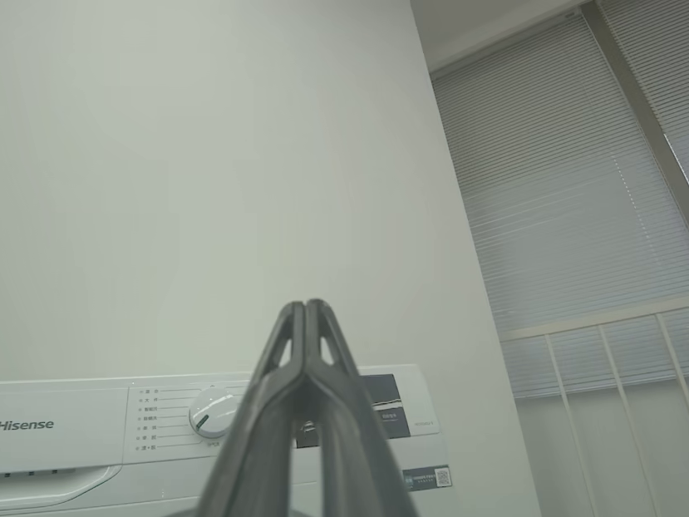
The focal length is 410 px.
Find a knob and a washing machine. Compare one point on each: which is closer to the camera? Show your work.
Knob: at (214, 406), depth: about 48.4 cm
Washing machine: at (63, 464), depth: about 42.6 cm
Depths: 42.6 < 48.4
Closer: washing machine
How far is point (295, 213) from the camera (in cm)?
125.6
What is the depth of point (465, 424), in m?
1.182
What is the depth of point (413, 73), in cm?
173.9
